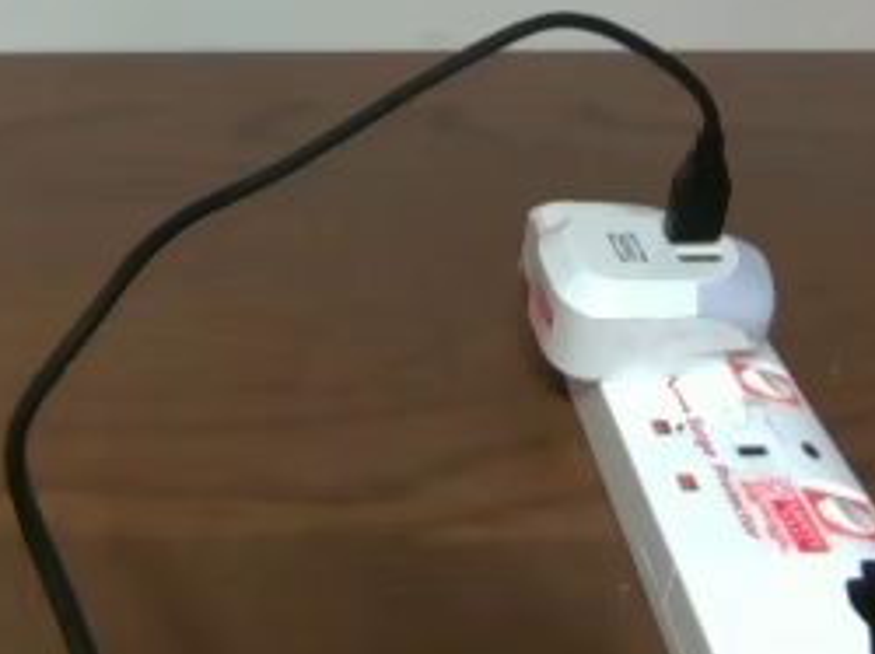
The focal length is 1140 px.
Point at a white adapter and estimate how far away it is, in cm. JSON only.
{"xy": [638, 274], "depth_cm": 33.8}
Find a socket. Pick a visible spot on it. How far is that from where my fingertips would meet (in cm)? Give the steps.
Where the fingertips would meet: at (280, 631), depth ≈ 9.5 cm
Socket: at (736, 508), depth ≈ 29.9 cm
Forward = object depth - fingertip depth = 29.9 - 9.5 = 20.4 cm
Right of the fingertips ≈ 12.0 cm
Down from the fingertips ≈ 4.3 cm
Straight-line distance = √(forward² + right² + down²) = √(20.4² + 12.0² + 4.3²) = 24.1 cm
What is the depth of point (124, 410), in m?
0.368
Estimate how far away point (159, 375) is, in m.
0.384
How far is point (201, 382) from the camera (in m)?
0.380
